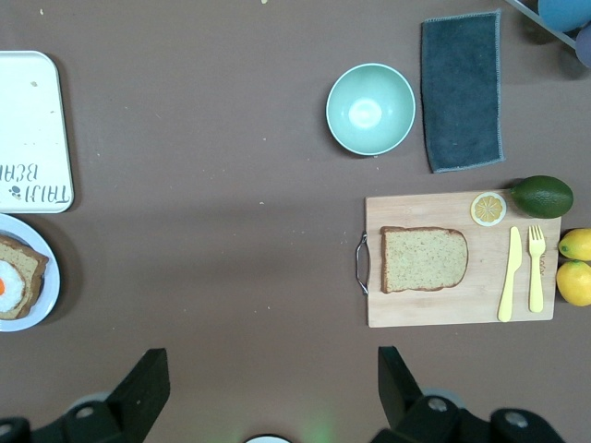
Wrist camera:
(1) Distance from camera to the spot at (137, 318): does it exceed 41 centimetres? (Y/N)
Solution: Y.
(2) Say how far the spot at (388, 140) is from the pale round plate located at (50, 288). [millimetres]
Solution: 636 millimetres.
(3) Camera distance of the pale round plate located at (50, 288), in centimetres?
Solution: 63.0 centimetres.
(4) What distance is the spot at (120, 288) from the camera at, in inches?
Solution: 25.9 inches.
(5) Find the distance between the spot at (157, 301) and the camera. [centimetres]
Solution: 65.9 centimetres.
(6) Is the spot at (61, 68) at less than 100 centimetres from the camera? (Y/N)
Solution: Y.
